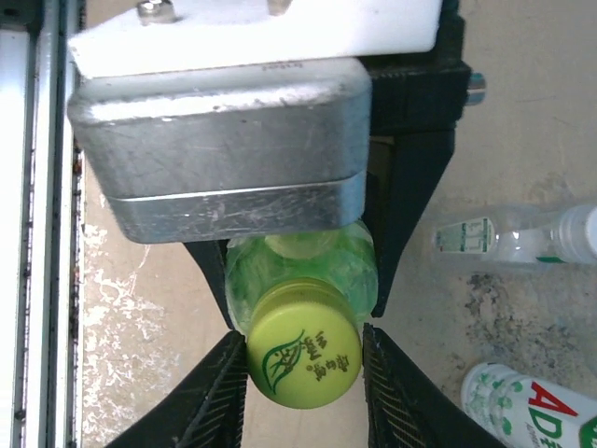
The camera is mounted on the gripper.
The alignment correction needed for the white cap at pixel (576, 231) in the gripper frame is 18.2 cm right and 4.4 cm down.
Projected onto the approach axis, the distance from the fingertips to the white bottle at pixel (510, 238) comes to 18.3 cm.
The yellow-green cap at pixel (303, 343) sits 0.9 cm from the gripper's fingertips.
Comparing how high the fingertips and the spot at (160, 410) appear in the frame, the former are higher.
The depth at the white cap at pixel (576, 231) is 24.0 cm.
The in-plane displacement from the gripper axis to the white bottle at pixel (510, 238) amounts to 16.5 cm right and 7.3 cm down.
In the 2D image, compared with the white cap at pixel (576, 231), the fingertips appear lower.
